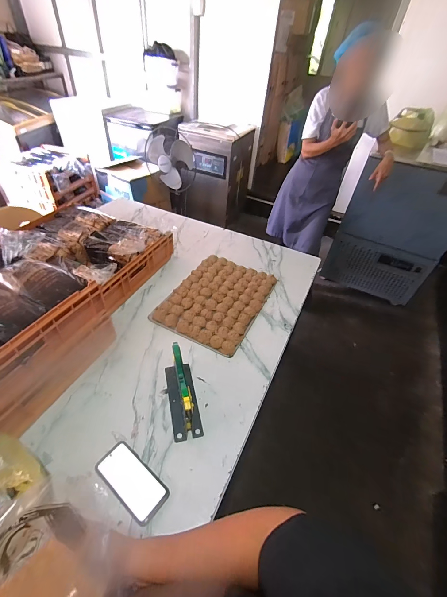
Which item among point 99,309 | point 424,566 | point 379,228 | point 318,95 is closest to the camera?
point 99,309

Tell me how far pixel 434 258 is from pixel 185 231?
140.7 centimetres

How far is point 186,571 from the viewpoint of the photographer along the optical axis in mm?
329

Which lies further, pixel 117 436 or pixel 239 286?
pixel 239 286

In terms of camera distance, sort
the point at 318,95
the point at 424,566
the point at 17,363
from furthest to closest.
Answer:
the point at 318,95 → the point at 424,566 → the point at 17,363

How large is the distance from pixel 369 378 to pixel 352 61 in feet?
5.62

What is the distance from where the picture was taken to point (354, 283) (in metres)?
1.92

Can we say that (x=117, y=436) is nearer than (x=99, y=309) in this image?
Yes

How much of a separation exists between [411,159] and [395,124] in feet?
0.74

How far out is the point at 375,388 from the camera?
1666 millimetres

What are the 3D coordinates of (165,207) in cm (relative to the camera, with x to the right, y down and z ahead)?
(-48.4, -75.3, 225.1)

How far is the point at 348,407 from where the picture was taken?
167.8 cm

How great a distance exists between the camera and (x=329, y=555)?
52.82 inches

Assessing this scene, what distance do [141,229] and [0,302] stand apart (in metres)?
0.62

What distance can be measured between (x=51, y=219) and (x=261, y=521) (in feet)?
4.24

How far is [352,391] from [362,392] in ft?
0.20

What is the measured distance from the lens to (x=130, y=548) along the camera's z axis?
1.099 feet

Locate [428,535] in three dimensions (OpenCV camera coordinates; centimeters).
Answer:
(85.8, 99.3, 112.8)

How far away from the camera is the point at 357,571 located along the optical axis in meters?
1.20

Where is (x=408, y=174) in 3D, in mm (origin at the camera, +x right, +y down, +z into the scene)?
(998, -667, 1506)

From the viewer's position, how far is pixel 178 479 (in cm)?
60.1

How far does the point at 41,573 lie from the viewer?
0.32 metres

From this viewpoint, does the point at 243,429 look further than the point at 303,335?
No
